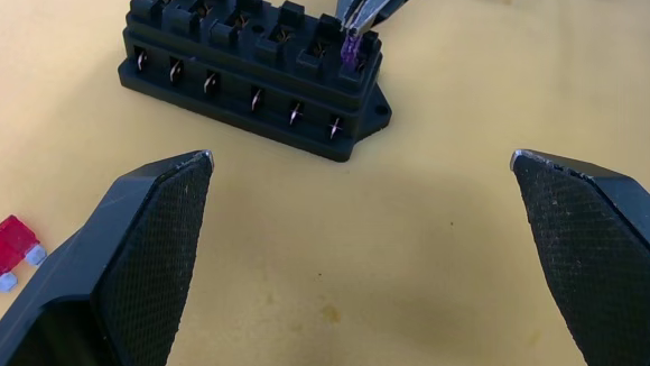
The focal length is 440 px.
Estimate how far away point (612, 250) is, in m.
0.07
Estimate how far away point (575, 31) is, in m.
0.22
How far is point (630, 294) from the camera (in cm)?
6.4
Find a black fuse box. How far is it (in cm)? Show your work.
Position in the image: (241, 61)
Opposite edges: (127, 16), (389, 108)
Apparent size = sqrt((389 - 127)^2 + (108 - 16)^2) = 278 px
Physical size: about 10.4 cm
Depth = focal length * physical size / apparent size = 440 * 10.4 / 278 = 16.5 cm
